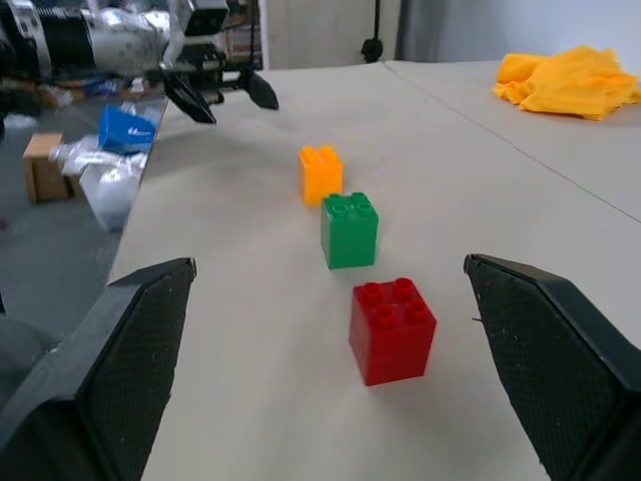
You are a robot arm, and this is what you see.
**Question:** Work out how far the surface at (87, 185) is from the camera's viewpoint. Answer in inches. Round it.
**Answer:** 58 inches from the camera.

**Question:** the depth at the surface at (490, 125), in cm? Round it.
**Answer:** I'd estimate 49 centimeters.

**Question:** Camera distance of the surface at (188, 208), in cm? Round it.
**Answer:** It's roughly 33 centimeters from the lens.

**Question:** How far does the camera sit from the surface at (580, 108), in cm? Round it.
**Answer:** The camera is 51 centimeters from the surface at (580, 108).

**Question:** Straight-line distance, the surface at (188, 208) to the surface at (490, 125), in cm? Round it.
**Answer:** Roughly 38 centimeters.

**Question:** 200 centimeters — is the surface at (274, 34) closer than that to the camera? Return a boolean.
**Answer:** True

